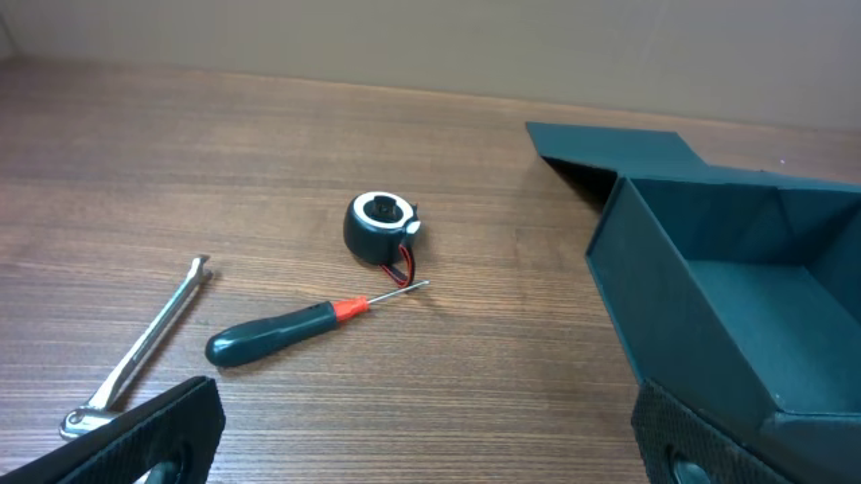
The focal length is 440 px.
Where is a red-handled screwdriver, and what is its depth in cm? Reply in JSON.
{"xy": [252, 340], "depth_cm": 25.6}
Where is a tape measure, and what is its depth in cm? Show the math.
Pixel: (381, 221)
Opposite edges: (344, 233), (413, 241)
Size in the image = sqrt((413 - 344)**2 + (241 - 233)**2) = 69 px
Actual size ~ 5.2 cm
Distance = focal length * actual size / size in the image = 440 * 5.2 / 69 = 33.2 cm
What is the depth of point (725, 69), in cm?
56.8
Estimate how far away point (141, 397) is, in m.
0.239
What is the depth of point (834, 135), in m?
0.603
